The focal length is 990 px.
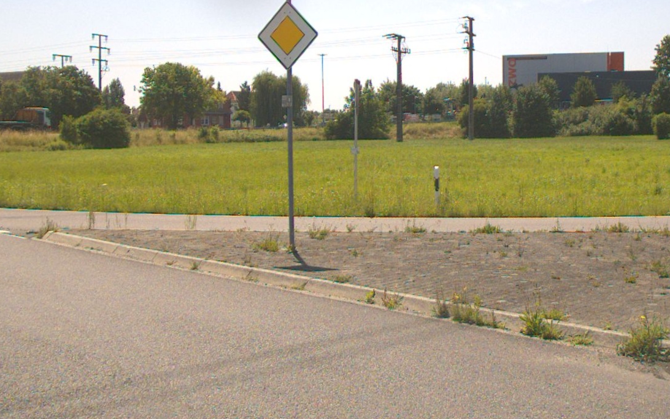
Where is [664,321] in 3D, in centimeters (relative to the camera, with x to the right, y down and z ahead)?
(250, 82, 741)

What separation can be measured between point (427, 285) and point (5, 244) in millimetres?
7168

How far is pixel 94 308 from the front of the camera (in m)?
9.33

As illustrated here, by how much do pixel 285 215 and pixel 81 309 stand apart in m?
11.7

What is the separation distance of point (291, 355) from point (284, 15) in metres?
6.03

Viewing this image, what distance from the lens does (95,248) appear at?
13.8 m

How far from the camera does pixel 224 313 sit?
8927 mm

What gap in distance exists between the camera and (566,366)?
269 inches

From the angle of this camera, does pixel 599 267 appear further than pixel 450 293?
Yes

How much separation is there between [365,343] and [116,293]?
347 cm

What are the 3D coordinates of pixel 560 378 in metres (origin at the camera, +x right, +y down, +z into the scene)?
(1.48, 1.05, 6.47)

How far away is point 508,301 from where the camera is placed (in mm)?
8814

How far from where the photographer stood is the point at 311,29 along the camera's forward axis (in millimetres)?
12114

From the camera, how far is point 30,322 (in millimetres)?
8668

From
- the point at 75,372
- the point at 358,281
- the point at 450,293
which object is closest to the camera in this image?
the point at 75,372

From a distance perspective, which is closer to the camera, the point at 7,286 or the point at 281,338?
the point at 281,338

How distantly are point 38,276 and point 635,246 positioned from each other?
23.1 feet

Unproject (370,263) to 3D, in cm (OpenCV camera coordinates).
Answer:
(41, 58, 1125)

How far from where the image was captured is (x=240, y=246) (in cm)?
1286

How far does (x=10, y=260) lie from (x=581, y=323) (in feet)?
25.4

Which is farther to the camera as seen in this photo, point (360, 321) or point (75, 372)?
point (360, 321)

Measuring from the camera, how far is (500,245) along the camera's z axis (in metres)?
12.4

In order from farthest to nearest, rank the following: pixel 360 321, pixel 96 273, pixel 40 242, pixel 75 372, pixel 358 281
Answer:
pixel 40 242 → pixel 96 273 → pixel 358 281 → pixel 360 321 → pixel 75 372
